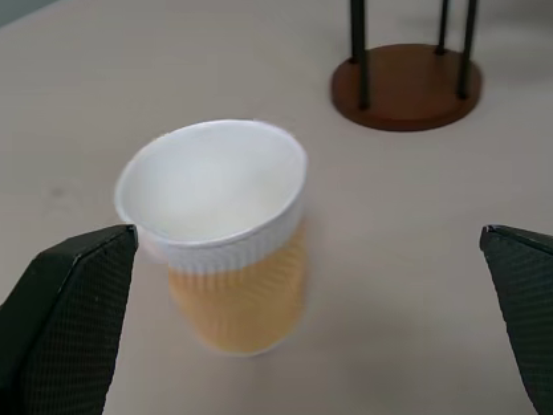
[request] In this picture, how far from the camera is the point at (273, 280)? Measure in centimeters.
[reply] About 20.1 centimeters.
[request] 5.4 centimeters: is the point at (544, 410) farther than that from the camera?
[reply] yes
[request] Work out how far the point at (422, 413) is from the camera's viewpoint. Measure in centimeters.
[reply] Estimated at 20.7 centimeters.
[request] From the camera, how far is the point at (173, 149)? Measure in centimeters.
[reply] About 21.8 centimeters from the camera.
